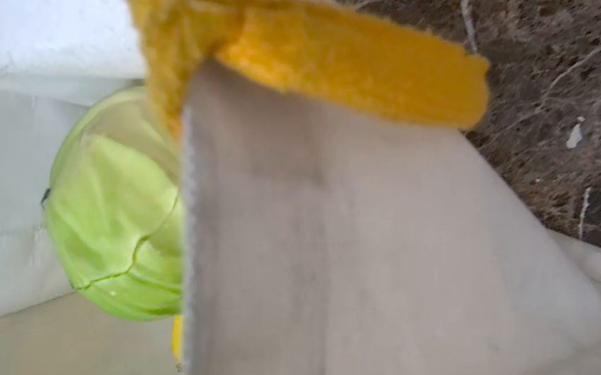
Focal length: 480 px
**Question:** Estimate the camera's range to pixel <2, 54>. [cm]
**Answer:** It's roughly 16.8 centimeters from the lens.

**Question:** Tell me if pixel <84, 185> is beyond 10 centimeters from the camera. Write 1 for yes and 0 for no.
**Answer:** 1

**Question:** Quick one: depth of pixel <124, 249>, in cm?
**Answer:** I'd say 18.6 centimeters.

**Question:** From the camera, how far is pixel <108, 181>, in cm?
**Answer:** Estimated at 18.9 centimeters.

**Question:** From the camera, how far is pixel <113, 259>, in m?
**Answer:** Pixel <113, 259> sits about 0.187 meters away.

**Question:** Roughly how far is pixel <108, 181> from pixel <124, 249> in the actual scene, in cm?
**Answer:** They're about 2.4 centimeters apart.

